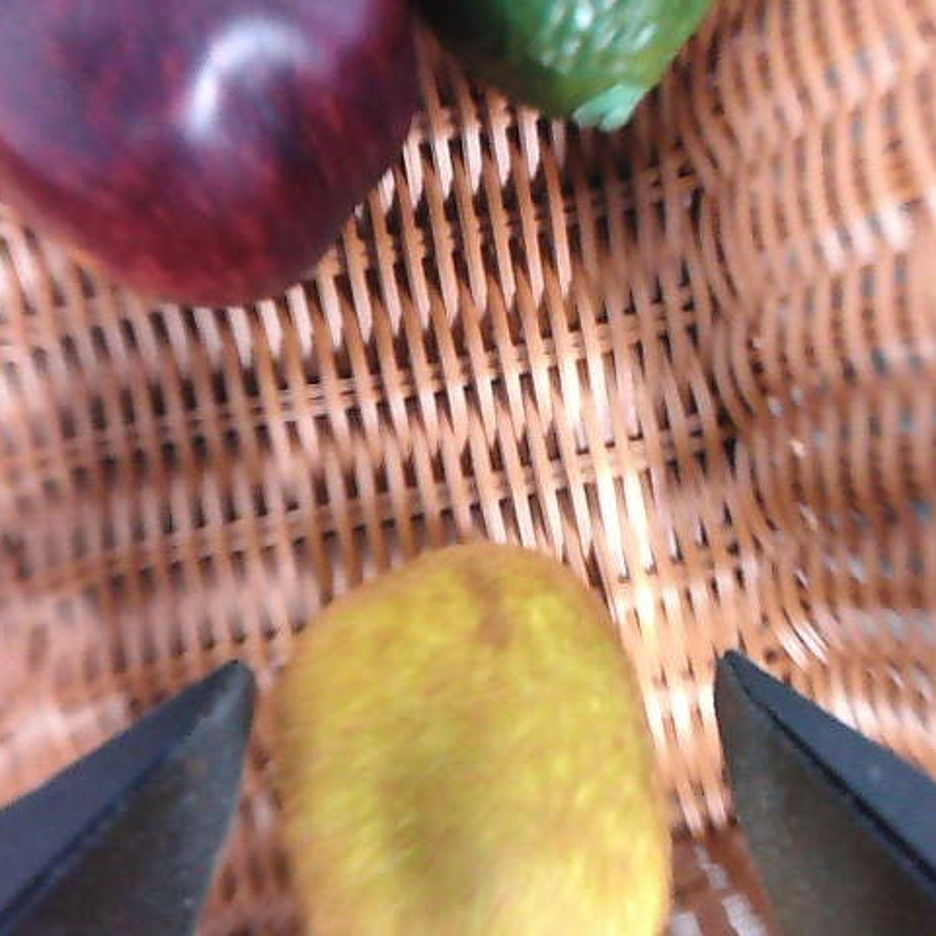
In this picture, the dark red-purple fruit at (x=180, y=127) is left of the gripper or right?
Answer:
left
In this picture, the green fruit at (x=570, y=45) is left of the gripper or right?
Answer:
right
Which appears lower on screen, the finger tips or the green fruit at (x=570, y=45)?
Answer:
the finger tips
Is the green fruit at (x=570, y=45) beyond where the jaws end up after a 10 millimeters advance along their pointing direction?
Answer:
yes
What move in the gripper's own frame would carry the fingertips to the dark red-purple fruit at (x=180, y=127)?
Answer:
left 37 millimeters / up 72 millimeters / forward 6 millimeters
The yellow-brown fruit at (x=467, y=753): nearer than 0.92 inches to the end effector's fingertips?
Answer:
yes
